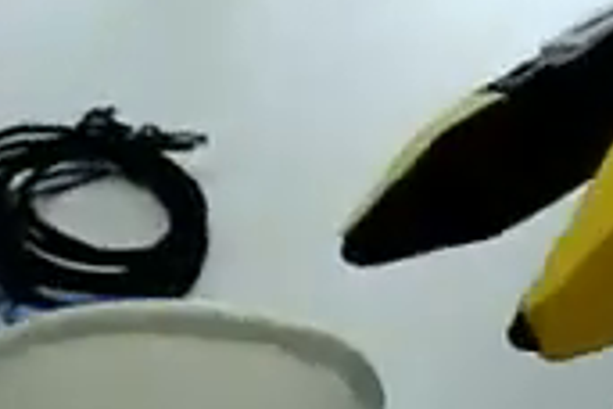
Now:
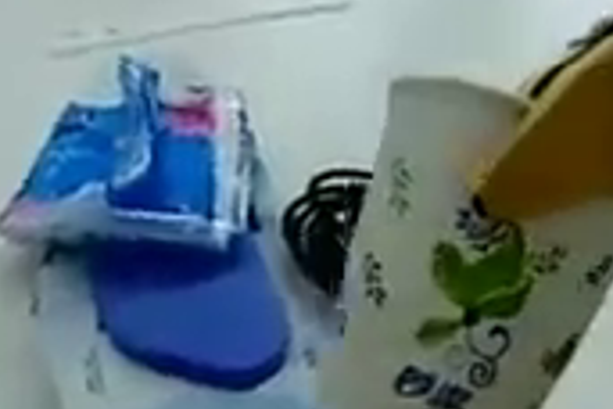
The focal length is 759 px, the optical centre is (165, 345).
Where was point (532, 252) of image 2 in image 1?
moved
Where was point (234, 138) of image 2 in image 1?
out of view
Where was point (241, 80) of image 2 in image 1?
out of view
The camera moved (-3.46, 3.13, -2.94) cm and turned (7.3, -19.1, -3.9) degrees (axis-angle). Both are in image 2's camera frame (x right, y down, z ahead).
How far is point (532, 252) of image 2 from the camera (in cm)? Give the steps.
Match in image 1: it moved, so can't triangulate
Estimated depth: about 14.4 cm
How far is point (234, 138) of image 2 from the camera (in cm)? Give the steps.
Match in image 1: out of view, so can't triangulate
Estimated depth: about 37.4 cm
